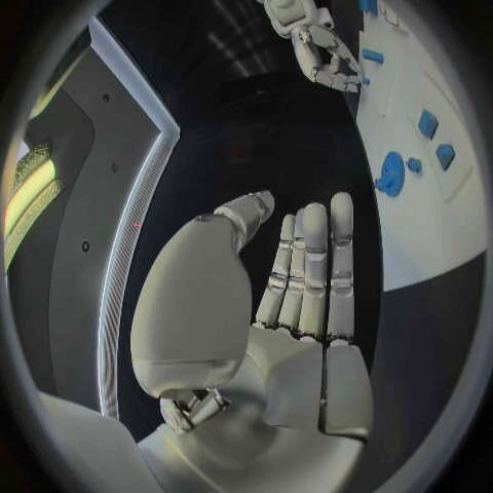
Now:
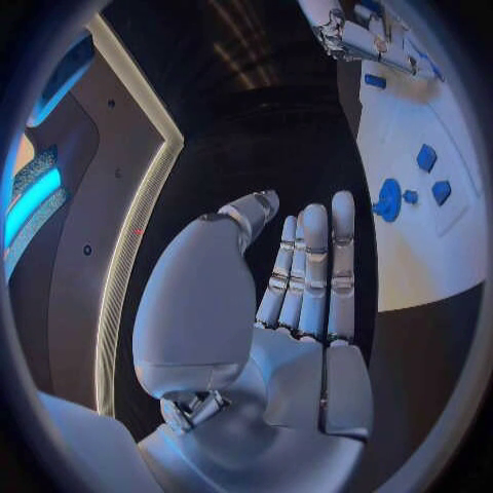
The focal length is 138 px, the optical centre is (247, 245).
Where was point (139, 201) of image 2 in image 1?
[136, 194]
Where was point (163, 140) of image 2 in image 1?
[159, 131]
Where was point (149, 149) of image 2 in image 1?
[145, 141]
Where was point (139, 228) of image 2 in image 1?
[136, 221]
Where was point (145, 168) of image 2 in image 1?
[141, 161]
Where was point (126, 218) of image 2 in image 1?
[124, 212]
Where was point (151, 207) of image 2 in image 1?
[148, 200]
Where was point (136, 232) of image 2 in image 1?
[133, 226]
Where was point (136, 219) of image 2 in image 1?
[133, 212]
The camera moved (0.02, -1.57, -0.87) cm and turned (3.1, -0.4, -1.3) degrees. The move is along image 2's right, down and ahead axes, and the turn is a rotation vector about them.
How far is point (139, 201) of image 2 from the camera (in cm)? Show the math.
Match in image 1: (136, 194)
Lens distortion: too large to triangulate
Depth ~ 108.8 cm
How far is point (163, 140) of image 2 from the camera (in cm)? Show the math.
Match in image 1: (159, 131)
Lens distortion: too large to triangulate
Depth ~ 129.7 cm
